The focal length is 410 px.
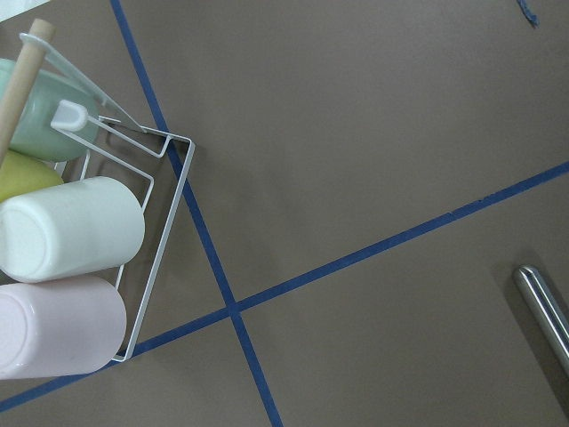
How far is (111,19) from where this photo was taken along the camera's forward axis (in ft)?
1.53

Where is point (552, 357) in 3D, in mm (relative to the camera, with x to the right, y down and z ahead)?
(250, 132, 384)

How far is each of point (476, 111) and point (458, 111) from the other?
19 millimetres

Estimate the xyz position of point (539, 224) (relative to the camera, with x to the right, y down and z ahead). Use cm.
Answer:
(24.9, 0.8, 40.4)

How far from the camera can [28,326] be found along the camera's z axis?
25.4cm

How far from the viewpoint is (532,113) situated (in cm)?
42.1

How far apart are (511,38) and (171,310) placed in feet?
1.48

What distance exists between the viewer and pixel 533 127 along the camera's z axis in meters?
0.42

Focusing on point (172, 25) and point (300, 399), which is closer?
point (300, 399)

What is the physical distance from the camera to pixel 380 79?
43.6 centimetres

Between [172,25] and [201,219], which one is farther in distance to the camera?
[172,25]

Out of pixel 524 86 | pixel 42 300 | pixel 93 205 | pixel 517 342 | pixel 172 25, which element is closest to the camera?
pixel 42 300

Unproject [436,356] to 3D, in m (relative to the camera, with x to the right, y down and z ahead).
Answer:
(0.144, 0.133, 0.391)

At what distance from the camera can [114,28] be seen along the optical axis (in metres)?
0.46

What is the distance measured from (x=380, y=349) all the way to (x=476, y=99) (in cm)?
27.1

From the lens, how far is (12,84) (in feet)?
0.88

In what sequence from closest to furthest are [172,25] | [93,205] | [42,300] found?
[42,300] → [93,205] → [172,25]

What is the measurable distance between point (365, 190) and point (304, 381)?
19.6 centimetres

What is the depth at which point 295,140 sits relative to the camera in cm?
43.2

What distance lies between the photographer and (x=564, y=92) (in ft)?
1.39

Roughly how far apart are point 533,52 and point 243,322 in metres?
0.41

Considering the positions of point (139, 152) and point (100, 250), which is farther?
point (139, 152)

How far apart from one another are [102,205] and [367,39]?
31.9 centimetres
